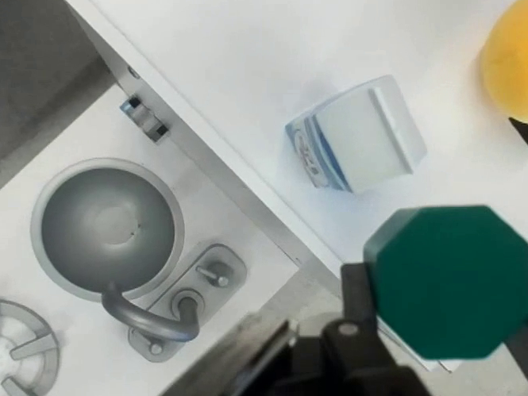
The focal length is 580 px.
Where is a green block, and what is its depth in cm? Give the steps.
Location: (445, 255)
Edge pixels: (447, 206), (451, 358)
Size in pixels = sqrt((451 - 447)^2 + (358 - 206)^2) = 152 px
Actual size: about 3.9 cm
Distance = focal length * actual size / size in pixels = 580 * 3.9 / 152 = 14.9 cm
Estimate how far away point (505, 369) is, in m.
1.376
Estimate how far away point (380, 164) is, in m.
0.242
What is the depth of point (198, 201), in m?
0.688
